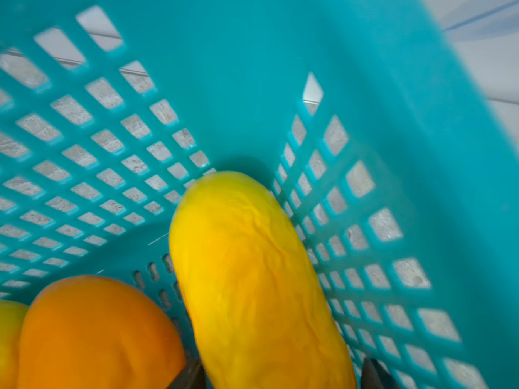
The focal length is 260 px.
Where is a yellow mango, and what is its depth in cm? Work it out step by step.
Location: (253, 274)
Endpoints: (198, 350), (324, 297)
Size in pixels = √((324 - 198)² + (350 - 297)²) = 137 px
Real size ≈ 4.8 cm
Depth = focal length × real size / size in pixels = 260 × 4.8 / 137 = 9.1 cm
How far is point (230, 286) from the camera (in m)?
0.09
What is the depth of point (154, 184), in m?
0.13
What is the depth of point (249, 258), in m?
0.09
